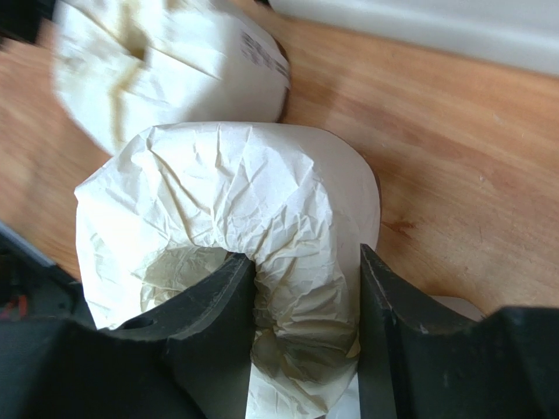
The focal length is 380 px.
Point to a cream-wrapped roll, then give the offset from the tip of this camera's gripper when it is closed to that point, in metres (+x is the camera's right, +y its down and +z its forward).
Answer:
(233, 201), offset (-0.024, -0.019, -0.027)

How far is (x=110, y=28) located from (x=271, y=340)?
195mm

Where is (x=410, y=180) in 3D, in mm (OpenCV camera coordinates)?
(93, -21, 261)

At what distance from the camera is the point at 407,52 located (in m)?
0.258

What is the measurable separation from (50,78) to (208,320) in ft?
1.388

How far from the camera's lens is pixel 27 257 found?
416mm

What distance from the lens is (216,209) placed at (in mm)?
125

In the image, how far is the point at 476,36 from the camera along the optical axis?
22.1 cm

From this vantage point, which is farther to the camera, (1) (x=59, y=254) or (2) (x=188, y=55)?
(1) (x=59, y=254)

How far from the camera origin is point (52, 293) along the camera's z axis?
398 mm

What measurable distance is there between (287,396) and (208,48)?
0.165 m

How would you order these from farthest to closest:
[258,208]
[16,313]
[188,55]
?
[16,313]
[188,55]
[258,208]

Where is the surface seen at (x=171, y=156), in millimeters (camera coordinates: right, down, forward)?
(-37, -18, 131)

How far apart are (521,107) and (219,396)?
0.250m

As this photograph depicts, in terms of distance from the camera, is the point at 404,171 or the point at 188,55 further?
the point at 404,171

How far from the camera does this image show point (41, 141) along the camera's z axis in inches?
16.06

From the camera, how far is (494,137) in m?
0.238

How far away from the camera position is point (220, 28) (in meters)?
0.193
